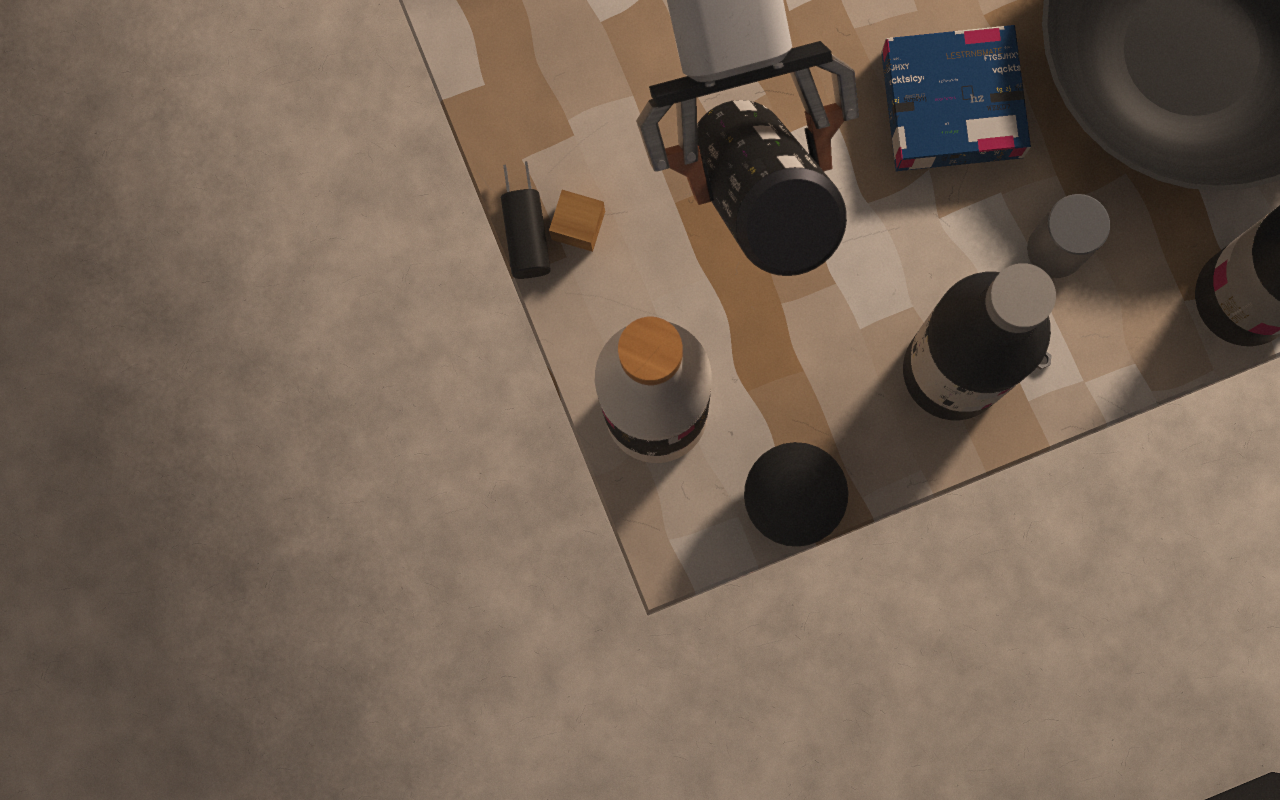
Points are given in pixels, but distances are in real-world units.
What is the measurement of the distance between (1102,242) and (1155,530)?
37.74 inches

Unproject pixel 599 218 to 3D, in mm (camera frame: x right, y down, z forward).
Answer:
(-23, -105, 1130)

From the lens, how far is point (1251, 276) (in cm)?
102.9

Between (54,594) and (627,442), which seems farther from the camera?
(54,594)

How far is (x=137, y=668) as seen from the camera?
1972 millimetres

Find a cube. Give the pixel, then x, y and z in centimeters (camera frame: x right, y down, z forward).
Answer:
[577,220], at (-3.6, -10.4, 112.4)

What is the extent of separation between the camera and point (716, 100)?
115.8 centimetres

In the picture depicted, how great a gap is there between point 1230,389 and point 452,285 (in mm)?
804

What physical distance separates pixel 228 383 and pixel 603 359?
3.604 feet

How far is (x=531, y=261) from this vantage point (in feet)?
3.68

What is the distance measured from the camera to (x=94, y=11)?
2066 millimetres

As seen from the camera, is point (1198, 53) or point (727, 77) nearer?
point (727, 77)

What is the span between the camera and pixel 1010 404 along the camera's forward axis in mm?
1130

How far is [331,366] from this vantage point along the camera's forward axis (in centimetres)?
200.9

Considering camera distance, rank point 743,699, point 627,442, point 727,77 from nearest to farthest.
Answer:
point 727,77
point 627,442
point 743,699

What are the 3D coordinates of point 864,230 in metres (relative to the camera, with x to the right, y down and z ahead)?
(0.132, -0.100, 1.146)

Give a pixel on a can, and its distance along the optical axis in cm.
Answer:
[770, 189], 90.0 cm

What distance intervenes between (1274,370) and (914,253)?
97.6cm

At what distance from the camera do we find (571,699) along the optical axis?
6.426ft
